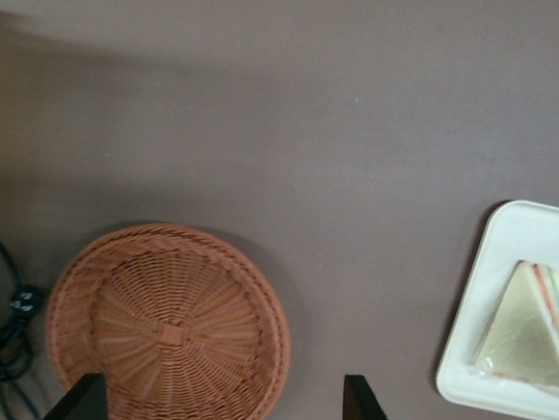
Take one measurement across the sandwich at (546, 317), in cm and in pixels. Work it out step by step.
True size ≈ 13.4 cm
Edges: (529, 384), (557, 280)
Size in the image = √((557 − 529)² + (384 − 280)²) = 108 px
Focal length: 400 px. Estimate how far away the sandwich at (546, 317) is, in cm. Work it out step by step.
Distance from the camera = focal length × true size ÷ size in the image = 400 × 13.4 ÷ 108 = 49.6 cm
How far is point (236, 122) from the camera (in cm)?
46.8
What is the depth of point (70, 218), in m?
0.502
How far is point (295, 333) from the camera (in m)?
0.517
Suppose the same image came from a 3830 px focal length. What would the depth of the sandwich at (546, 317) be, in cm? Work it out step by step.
Distance from the camera = focal length × true size ÷ size in the image = 3830 × 13.4 ÷ 108 = 475.2 cm
